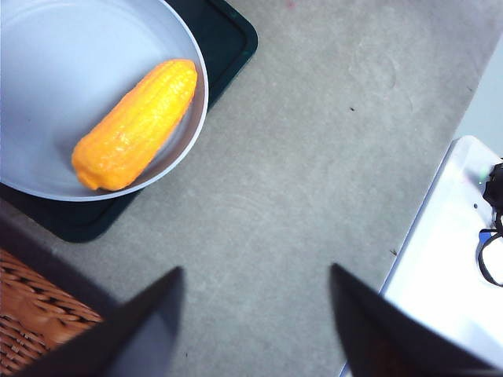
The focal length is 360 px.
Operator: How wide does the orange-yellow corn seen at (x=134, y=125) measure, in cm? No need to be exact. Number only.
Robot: 5
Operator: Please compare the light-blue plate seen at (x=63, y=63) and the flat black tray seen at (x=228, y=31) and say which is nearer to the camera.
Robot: light-blue plate
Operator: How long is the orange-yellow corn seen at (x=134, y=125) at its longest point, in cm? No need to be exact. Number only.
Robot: 13
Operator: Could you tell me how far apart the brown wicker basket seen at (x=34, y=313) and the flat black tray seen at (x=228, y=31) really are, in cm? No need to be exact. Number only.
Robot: 30
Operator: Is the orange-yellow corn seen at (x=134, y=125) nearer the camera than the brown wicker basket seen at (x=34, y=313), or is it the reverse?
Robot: brown wicker basket
